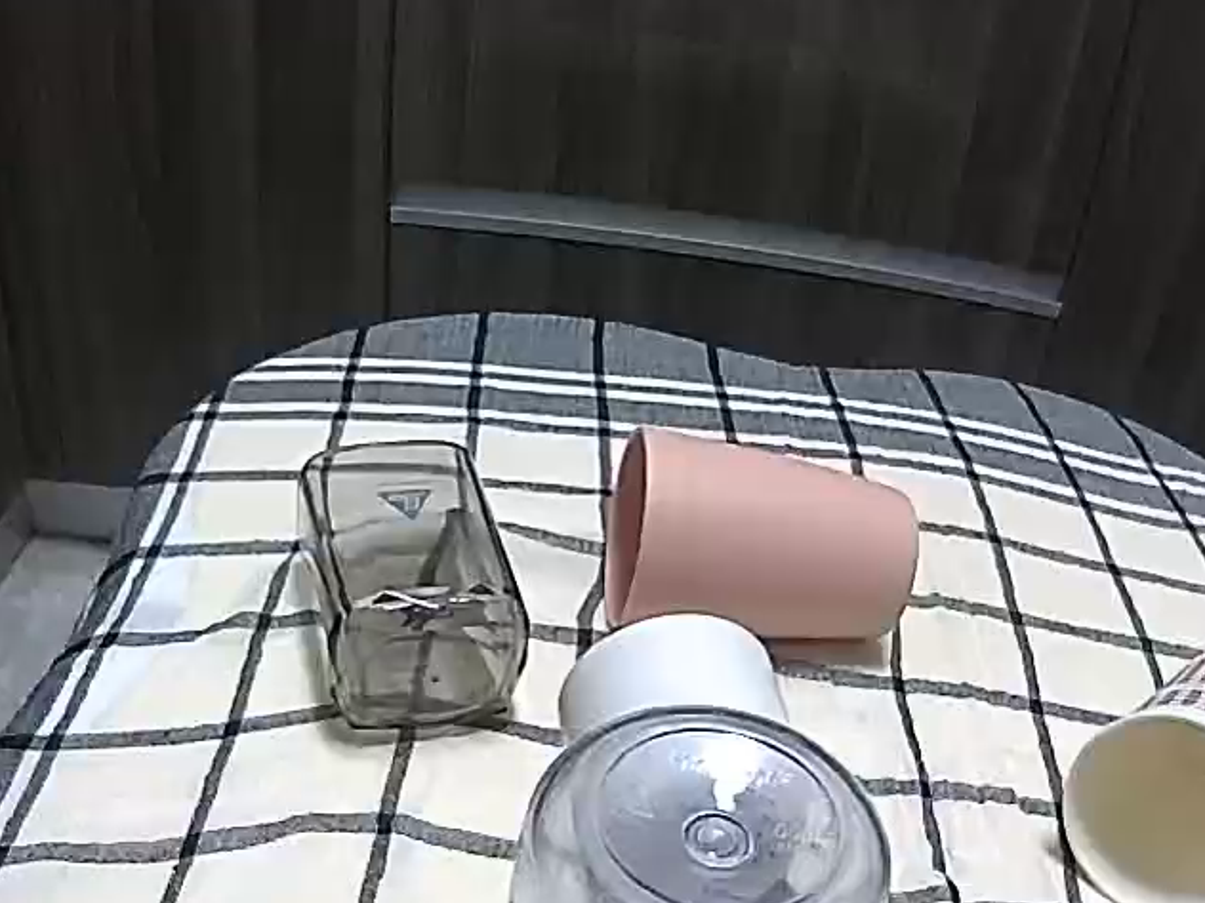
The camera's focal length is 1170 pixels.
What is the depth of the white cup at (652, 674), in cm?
33.8
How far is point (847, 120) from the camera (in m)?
0.849
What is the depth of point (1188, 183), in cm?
82.3
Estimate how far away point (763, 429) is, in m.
0.559
